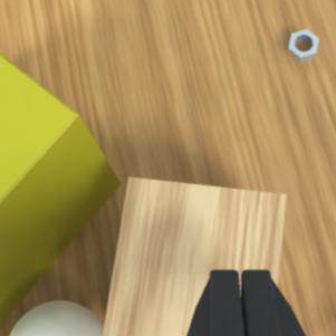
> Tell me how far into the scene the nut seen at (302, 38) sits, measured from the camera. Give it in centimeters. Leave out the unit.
29.7
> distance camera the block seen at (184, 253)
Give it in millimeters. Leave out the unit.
218
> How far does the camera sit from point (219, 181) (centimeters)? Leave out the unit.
28.3
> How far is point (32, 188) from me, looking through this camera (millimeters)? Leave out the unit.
213
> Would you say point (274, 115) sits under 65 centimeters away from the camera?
yes
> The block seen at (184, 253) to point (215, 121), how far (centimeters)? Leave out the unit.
9.2
